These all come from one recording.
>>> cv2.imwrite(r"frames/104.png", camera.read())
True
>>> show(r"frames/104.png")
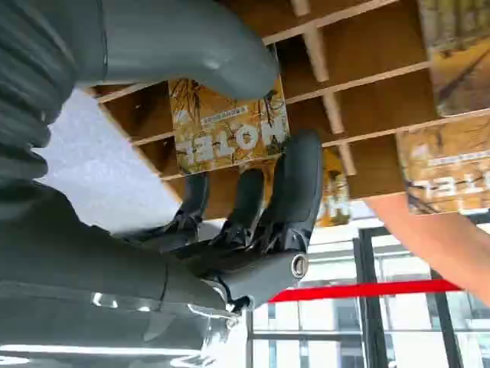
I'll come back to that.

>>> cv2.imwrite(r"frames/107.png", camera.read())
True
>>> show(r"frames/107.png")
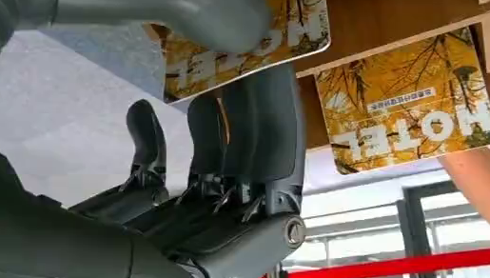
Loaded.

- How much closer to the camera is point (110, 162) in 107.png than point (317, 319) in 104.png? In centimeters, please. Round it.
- 32 cm
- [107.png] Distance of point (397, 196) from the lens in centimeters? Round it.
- About 242 cm
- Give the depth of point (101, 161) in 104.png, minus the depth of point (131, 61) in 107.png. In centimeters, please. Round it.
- 35 cm
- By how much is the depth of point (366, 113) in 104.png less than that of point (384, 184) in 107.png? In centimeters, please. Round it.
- 233 cm
